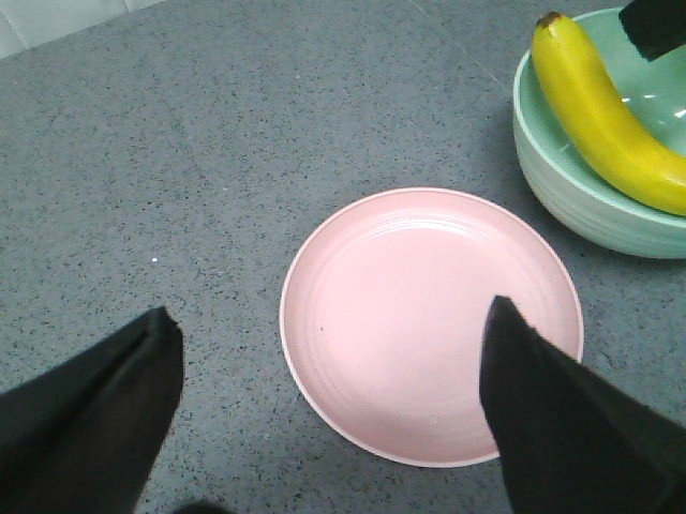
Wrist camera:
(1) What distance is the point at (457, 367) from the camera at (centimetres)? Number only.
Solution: 34.9
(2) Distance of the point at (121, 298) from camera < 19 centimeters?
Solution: no
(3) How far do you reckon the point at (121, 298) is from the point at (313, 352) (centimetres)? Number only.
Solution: 15.7
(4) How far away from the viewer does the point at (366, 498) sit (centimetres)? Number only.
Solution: 31.3
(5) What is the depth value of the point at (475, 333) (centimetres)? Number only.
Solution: 36.0
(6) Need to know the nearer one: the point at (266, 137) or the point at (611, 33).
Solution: point at (611, 33)
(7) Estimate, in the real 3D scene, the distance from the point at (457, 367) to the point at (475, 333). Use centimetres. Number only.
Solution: 2.8
